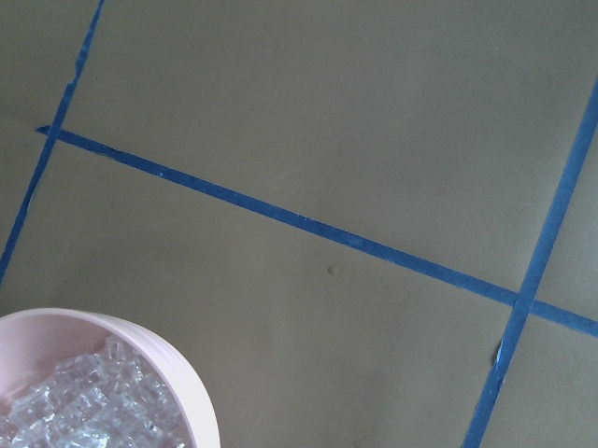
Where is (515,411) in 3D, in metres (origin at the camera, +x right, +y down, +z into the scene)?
(0.144, 0.127, 0.289)

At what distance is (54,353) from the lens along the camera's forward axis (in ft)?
1.044

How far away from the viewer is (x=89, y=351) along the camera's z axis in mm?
320

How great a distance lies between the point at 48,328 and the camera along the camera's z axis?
288 millimetres

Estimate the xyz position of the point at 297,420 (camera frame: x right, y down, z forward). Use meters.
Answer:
(-0.002, 0.145, 0.316)

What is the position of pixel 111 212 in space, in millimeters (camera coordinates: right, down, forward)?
(-158, -9, 361)

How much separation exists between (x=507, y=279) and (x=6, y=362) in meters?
0.352

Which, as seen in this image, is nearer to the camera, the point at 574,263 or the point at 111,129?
the point at 574,263

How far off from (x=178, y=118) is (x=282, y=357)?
0.687 feet

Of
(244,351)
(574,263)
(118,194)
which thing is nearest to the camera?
(574,263)

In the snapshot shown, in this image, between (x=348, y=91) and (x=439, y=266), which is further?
(x=348, y=91)

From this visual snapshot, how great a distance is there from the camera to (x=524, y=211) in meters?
0.298

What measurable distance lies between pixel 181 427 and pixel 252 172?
189 millimetres

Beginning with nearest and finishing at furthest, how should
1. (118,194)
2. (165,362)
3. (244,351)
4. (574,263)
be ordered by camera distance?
(165,362) < (574,263) < (244,351) < (118,194)

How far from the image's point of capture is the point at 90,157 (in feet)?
1.214

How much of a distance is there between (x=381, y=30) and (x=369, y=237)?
15.8cm

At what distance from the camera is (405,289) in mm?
309

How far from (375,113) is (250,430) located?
0.255 meters

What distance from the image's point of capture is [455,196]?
308 mm

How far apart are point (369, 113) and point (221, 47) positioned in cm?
13.5

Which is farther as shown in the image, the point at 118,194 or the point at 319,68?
the point at 118,194

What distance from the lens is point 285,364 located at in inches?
12.66

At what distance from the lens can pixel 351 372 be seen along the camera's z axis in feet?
1.022
